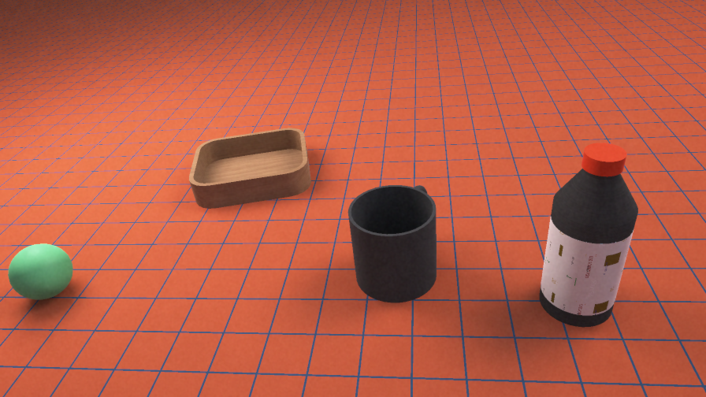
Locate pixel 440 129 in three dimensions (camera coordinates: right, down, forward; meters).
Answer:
(0.138, -0.108, 0.800)

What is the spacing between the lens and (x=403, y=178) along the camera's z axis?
69.3 cm

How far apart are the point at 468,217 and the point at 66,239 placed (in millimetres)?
506

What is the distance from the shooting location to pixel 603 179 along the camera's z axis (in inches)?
15.45

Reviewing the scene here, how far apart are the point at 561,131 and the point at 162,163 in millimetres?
610

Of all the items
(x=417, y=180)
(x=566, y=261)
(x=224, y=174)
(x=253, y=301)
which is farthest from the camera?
(x=224, y=174)

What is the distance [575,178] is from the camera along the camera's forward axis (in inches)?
16.23

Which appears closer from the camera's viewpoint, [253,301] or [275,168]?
[253,301]

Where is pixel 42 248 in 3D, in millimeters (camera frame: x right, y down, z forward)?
(-328, 53, 541)

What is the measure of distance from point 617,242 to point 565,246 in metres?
0.039

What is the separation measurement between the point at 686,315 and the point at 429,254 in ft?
0.767

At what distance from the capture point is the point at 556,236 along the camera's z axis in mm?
428

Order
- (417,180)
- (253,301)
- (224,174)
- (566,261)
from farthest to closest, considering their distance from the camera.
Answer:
(224,174)
(417,180)
(253,301)
(566,261)

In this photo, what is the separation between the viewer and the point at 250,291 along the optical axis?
0.537 metres

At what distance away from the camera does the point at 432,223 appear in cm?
47.4

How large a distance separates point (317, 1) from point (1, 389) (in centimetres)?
140.2

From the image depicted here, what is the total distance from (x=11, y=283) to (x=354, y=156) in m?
0.448

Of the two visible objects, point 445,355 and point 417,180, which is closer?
point 445,355

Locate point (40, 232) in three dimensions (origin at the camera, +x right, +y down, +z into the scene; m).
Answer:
(-0.410, 0.045, 0.670)

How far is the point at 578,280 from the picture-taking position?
1.411 ft

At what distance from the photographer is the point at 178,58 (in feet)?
4.081

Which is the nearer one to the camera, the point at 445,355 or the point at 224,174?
the point at 445,355

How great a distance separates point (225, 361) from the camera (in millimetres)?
465
